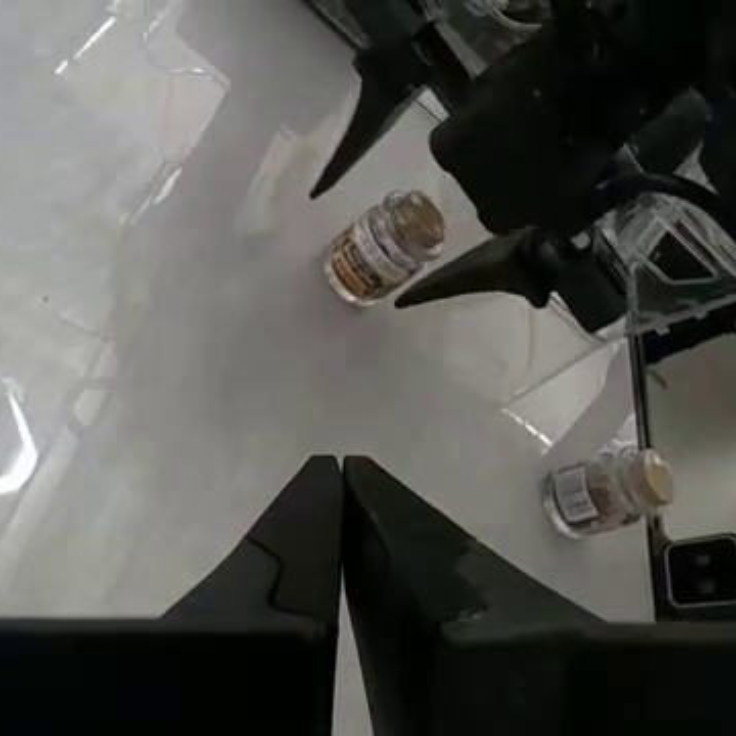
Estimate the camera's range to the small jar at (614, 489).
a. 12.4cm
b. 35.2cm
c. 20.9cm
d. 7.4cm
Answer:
b. 35.2cm
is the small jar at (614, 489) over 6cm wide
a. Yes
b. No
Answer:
b. No
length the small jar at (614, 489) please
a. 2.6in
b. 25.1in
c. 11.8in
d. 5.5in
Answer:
a. 2.6in
